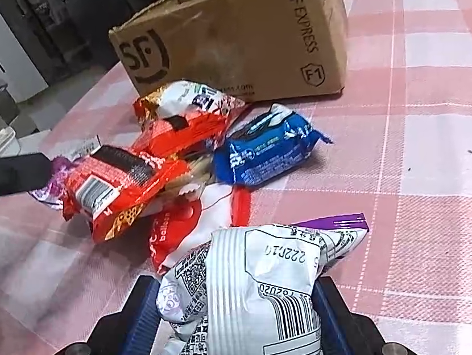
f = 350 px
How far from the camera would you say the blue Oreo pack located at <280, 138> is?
Approximately 23.5 centimetres.
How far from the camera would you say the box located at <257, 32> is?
Approximately 27.5 centimetres.
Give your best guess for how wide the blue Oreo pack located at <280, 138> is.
Approximately 4.4 centimetres.
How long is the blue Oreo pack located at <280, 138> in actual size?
Approximately 7.4 centimetres.
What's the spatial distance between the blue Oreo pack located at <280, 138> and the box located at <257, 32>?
Approximately 10.9 centimetres.
